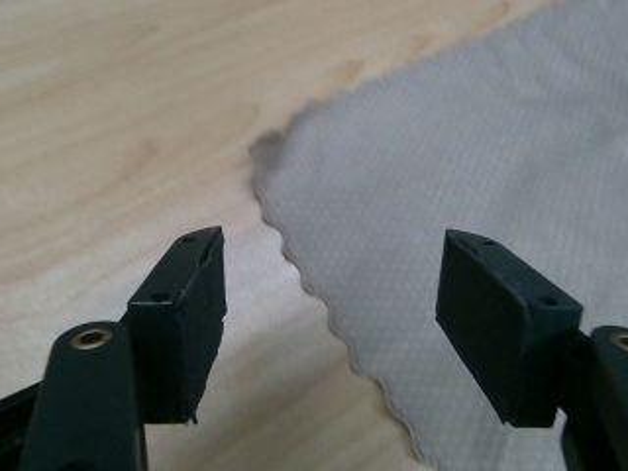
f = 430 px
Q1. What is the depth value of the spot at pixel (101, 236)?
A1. 5.5 in

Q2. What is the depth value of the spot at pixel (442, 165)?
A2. 6.4 in

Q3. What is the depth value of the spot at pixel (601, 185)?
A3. 6.4 in

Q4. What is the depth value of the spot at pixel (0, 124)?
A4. 6.2 in

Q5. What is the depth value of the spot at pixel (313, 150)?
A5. 6.3 in

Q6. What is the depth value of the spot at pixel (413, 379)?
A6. 5.0 in

